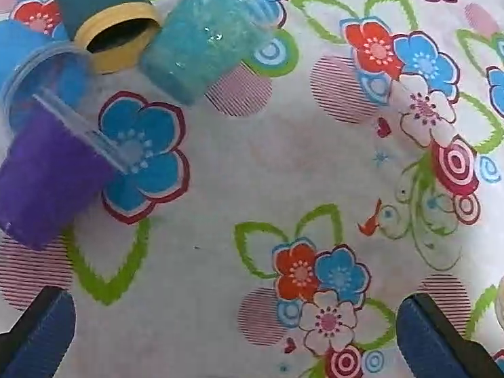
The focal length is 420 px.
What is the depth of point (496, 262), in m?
0.293
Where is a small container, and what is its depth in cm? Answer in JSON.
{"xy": [222, 20], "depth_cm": 26.3}
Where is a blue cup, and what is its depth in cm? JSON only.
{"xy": [19, 63], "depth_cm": 22.2}
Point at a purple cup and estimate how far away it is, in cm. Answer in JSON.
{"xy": [60, 161], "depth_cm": 21.6}
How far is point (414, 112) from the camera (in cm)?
33.1
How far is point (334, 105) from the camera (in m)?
0.322
